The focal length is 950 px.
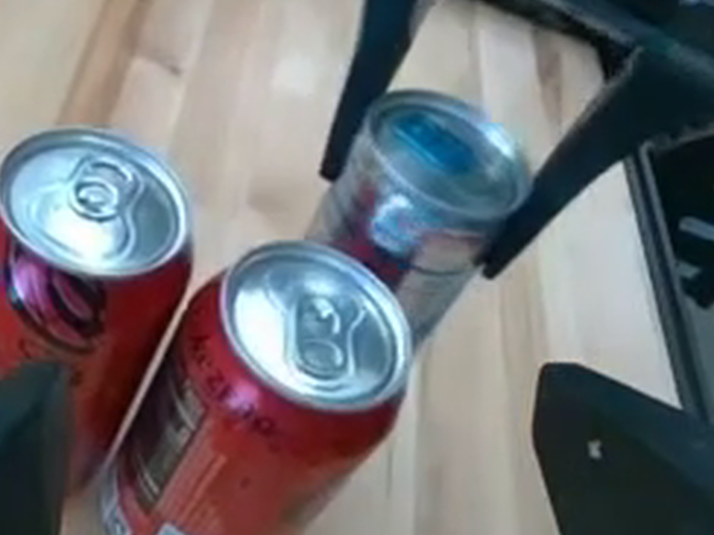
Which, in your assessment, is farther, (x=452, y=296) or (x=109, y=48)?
(x=109, y=48)

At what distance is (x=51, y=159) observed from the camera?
0.249 m

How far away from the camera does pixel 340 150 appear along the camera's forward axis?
11.07 inches

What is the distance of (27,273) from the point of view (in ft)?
0.747

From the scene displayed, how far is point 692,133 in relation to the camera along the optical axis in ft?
0.879

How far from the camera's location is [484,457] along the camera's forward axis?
1.358 feet

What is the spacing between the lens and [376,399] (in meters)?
0.243

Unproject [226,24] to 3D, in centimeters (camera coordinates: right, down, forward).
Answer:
(-7.7, -14.1, 54.2)

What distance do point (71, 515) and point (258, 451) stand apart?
0.352 ft

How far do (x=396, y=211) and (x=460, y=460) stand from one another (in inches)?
6.88

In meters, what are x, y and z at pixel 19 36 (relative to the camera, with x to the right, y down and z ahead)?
(-0.172, -0.118, 0.461)

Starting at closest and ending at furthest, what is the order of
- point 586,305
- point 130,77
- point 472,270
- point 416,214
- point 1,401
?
1. point 1,401
2. point 416,214
3. point 472,270
4. point 130,77
5. point 586,305

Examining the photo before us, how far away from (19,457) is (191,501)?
0.626 feet

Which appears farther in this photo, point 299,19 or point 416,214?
point 299,19

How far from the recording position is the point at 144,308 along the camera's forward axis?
0.243 metres

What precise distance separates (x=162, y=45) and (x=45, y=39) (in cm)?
6.5

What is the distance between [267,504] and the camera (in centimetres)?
26.0

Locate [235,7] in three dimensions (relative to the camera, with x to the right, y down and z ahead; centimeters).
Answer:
(-7.3, -15.5, 55.7)

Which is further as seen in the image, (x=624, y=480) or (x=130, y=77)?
(x=130, y=77)

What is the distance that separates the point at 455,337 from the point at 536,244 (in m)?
0.100

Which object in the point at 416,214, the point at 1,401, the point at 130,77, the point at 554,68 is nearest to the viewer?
the point at 1,401

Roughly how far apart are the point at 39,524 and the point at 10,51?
408 millimetres

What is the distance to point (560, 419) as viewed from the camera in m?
0.106
